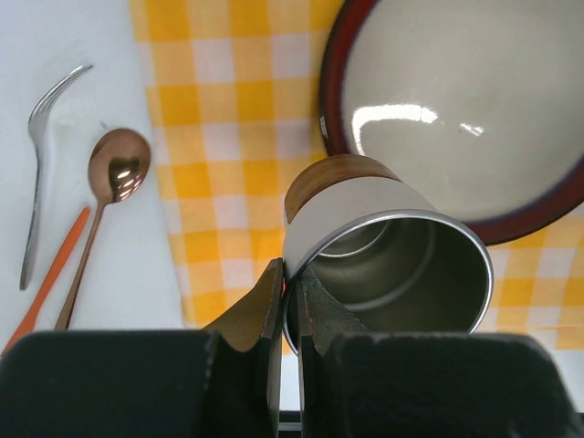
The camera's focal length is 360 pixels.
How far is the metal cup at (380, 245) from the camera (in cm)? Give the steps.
Actual size ≈ 6.7 cm
Edge pixels: (284, 255), (476, 237)
Size in pixels = √((476 − 284)² + (255 − 237)²) = 193 px
Depth = focal length × actual size ÷ size in pixels = 360 × 6.7 ÷ 193 = 12.5 cm
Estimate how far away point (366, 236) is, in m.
0.188
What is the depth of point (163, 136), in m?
0.248
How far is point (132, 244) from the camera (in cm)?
28.4
